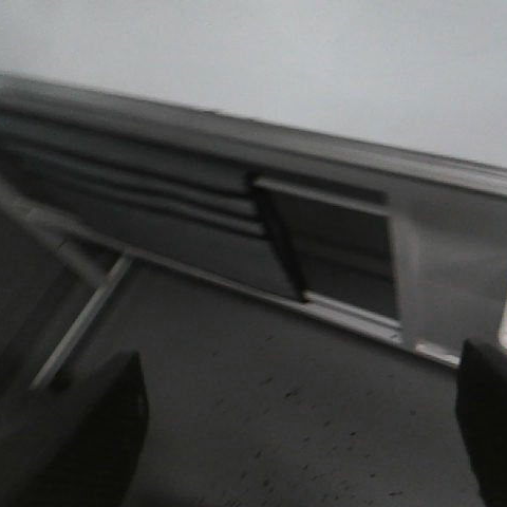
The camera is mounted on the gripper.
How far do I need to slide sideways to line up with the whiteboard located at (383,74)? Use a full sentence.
The lateral offset of the whiteboard located at (383,74) from the gripper fingertips is 5.3 cm right.
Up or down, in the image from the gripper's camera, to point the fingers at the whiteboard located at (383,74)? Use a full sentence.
In the wrist camera frame, the gripper points at the whiteboard located at (383,74) by going up.
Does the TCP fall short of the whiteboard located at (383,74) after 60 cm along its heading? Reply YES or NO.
NO
